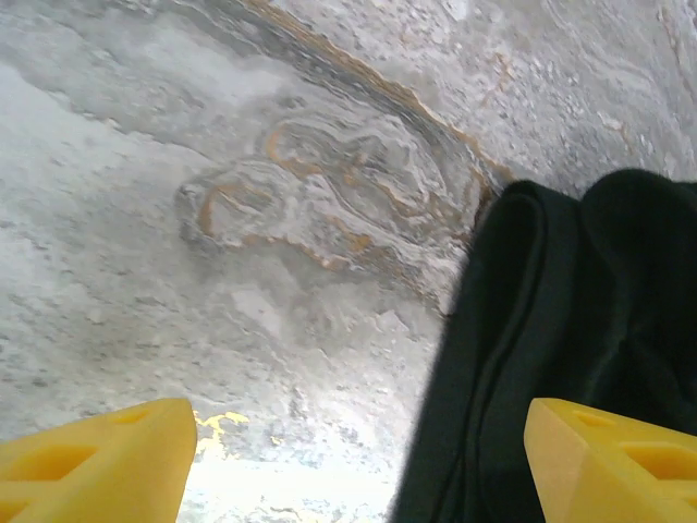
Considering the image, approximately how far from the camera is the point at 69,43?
0.318 feet

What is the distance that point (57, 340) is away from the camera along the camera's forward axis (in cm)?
10.1

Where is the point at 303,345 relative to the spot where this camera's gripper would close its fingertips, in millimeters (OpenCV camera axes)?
(-16, -10, 33)

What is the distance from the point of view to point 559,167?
0.161 meters

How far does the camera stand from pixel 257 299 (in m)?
0.120

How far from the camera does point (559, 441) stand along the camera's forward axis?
0.079 m

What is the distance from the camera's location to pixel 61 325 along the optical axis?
10.1 cm

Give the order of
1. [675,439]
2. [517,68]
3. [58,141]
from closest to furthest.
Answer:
[675,439], [58,141], [517,68]

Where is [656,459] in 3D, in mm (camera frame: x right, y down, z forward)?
(50, 33, 71)

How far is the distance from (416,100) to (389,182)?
28mm

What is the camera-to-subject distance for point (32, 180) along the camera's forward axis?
0.317 ft

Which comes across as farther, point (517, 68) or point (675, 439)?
point (517, 68)

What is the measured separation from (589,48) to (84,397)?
20.3 cm

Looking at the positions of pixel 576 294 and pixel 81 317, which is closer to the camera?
pixel 81 317

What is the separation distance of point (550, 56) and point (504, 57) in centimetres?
2.2

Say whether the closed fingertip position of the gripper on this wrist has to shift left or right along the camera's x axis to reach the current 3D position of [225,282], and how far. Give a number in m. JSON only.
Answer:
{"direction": "left", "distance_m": 0.036}

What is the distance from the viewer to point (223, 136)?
11.2 centimetres

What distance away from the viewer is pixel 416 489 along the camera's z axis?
0.146 metres

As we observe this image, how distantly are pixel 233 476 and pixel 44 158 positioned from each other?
0.314 ft

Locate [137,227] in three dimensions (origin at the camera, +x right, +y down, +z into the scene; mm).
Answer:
(-54, -9, 106)

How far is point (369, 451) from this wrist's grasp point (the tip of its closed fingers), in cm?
5.3

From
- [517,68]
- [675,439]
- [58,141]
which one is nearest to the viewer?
[675,439]

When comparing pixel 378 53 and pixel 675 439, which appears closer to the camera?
pixel 675 439

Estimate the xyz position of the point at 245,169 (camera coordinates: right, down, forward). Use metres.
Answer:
(-0.029, -0.025, 0.115)

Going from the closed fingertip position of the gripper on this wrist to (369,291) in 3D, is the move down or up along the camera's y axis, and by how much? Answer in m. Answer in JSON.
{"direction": "up", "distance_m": 0.026}

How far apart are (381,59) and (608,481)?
118 millimetres

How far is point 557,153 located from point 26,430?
0.184 meters
